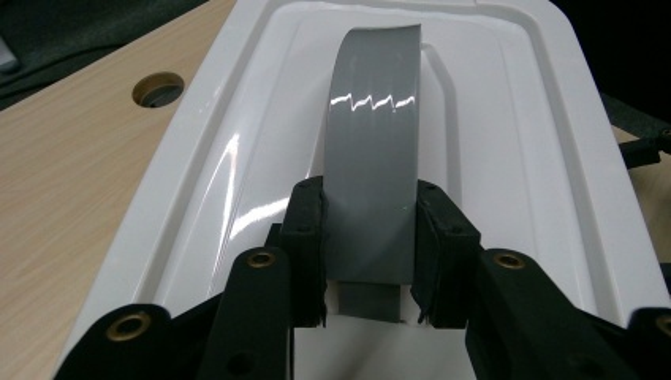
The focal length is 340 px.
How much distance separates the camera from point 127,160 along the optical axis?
290 millimetres

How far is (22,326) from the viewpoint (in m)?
0.222

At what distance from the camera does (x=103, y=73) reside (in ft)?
1.131

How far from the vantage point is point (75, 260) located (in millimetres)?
245

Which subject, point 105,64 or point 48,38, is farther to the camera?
point 48,38

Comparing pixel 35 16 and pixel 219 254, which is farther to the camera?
pixel 35 16

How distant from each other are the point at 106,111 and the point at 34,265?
0.148m

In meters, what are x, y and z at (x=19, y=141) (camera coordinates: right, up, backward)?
(-0.278, 0.043, -0.300)

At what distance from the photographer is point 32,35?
4.575 ft

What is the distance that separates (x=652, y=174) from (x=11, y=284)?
49.3 cm

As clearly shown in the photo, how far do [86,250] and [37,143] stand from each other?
0.420ft

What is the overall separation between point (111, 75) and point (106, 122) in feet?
0.215

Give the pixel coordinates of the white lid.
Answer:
(507, 159)

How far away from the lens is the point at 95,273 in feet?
0.788

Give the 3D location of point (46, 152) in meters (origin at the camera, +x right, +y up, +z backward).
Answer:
(-0.250, 0.032, -0.294)

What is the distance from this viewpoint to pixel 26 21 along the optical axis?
56.66 inches

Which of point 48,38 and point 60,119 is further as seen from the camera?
point 48,38

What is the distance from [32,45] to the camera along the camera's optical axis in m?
1.363

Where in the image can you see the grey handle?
[372,159]
